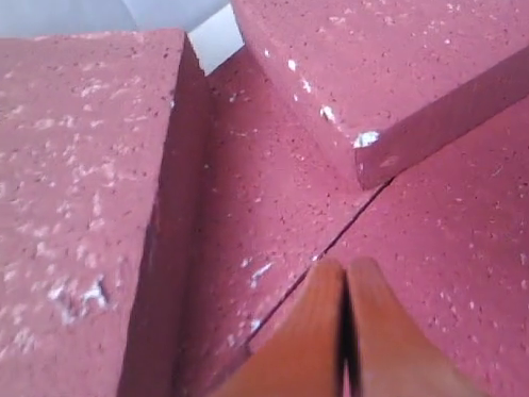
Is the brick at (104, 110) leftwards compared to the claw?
yes
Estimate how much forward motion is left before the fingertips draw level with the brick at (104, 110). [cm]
about 11.1cm
